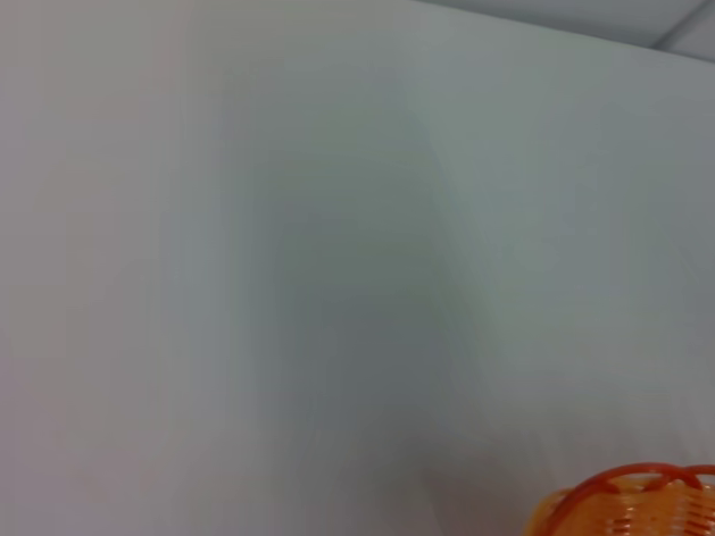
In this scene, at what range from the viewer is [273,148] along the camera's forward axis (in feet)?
1.07

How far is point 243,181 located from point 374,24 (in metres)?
0.14

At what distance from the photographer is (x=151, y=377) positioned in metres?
0.26

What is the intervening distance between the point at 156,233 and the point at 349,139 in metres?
0.11

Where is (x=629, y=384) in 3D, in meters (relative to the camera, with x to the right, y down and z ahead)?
(0.138, 0.059, 0.357)

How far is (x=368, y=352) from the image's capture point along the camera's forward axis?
0.991ft

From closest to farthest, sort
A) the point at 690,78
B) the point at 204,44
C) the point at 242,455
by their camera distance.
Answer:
1. the point at 242,455
2. the point at 204,44
3. the point at 690,78

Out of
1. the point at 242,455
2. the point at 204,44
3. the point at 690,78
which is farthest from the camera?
the point at 690,78

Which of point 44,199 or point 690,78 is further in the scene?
point 690,78

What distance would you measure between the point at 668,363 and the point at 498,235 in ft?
0.38

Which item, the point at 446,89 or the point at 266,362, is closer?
the point at 266,362

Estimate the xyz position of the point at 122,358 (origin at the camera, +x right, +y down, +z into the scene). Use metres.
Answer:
(-0.088, 0.034, 0.261)

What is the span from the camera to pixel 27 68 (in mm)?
294

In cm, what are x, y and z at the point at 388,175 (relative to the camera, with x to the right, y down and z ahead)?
(1.5, -4.7, 34.7)

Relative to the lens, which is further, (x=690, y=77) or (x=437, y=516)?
(x=690, y=77)

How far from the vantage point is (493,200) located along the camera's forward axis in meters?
0.37

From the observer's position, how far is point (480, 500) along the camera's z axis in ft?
0.97

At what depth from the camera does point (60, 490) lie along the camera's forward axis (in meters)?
0.23

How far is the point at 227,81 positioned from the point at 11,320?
5.90 inches

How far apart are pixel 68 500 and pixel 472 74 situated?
30.7 cm

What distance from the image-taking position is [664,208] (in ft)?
1.42

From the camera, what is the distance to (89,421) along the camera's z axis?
246 millimetres

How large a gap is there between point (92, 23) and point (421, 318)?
7.91 inches
